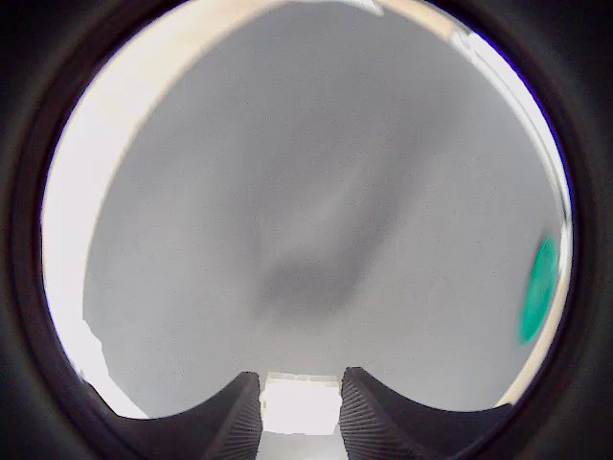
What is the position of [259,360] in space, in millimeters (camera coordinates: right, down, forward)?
(-24, 58, 113)

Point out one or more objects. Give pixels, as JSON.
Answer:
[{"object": "green lid", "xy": [538, 290]}, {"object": "terminal", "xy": [298, 404]}]

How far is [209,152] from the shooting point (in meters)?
0.107

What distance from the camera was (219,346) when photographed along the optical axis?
0.370 ft

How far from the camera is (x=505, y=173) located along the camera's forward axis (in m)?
0.111

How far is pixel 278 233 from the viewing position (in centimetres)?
11.0

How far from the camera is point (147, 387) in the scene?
111 millimetres

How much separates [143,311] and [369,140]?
0.142 m

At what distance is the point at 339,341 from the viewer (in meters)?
0.114

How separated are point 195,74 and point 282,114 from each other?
0.064 m

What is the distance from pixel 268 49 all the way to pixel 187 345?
16.1 cm

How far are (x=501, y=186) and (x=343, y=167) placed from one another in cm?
10.0

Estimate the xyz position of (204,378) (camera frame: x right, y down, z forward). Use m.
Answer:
(-0.056, 0.075, 0.113)

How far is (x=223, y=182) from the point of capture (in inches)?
4.27

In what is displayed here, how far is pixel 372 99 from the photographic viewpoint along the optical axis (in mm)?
107
